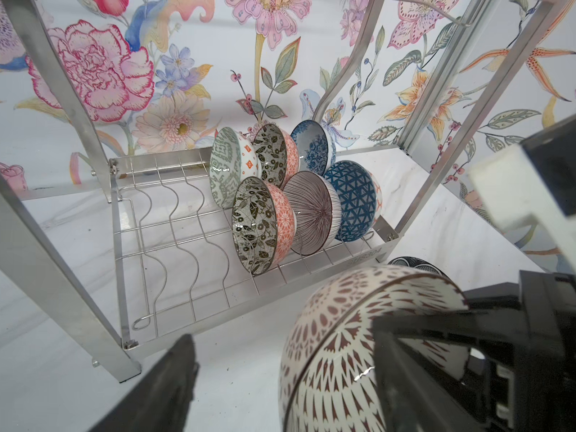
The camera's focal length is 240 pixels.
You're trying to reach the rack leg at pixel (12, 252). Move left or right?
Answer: left
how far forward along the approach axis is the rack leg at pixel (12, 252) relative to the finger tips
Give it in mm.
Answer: 37
